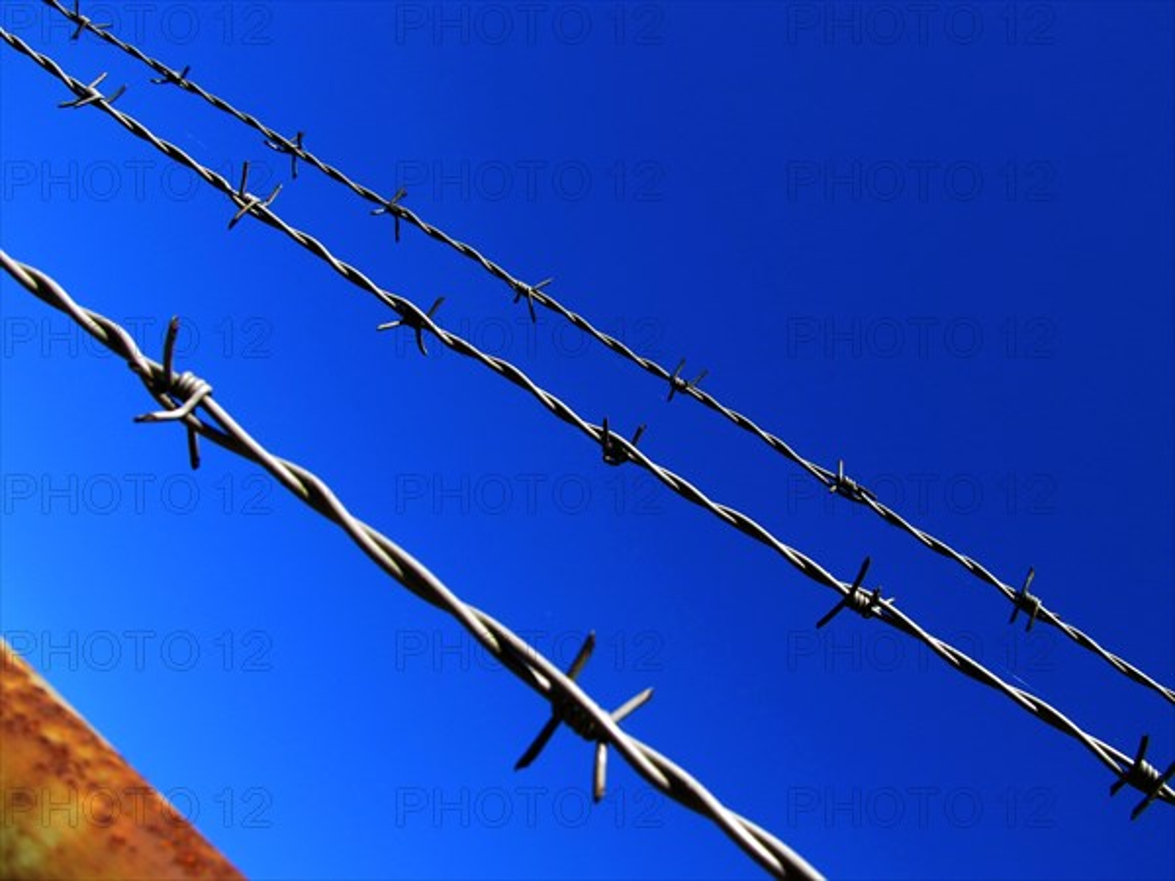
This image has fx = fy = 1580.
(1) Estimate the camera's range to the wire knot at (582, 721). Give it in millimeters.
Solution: 330
